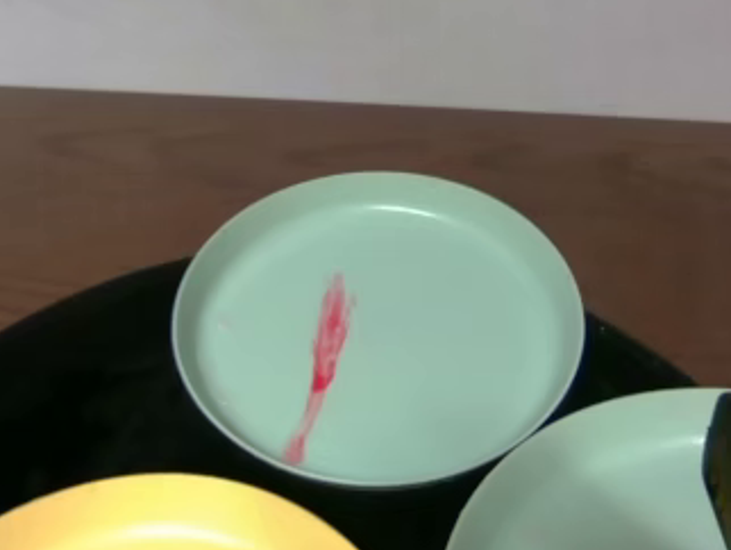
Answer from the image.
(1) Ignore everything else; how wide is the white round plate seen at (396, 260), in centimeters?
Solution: 18.1 centimeters.
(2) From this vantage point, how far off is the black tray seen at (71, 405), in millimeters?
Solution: 330 millimeters.
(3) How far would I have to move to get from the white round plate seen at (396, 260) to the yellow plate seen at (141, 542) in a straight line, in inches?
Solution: 7.1 inches.
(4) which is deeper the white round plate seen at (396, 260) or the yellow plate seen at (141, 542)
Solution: The white round plate.
